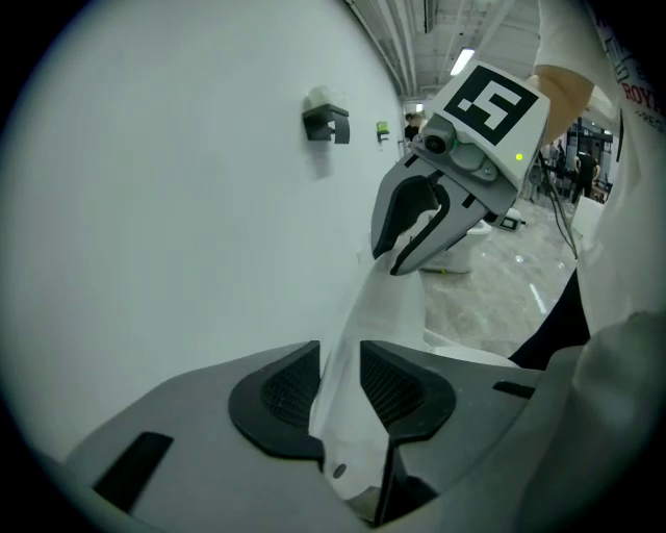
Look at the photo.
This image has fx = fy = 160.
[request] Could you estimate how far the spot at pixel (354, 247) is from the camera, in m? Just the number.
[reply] 0.953
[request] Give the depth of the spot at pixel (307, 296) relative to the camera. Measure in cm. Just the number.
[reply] 57.9
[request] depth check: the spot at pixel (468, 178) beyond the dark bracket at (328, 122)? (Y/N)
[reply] N.
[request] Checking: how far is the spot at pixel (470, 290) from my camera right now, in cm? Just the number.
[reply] 95.8
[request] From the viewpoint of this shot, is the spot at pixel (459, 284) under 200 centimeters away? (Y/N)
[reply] Y.
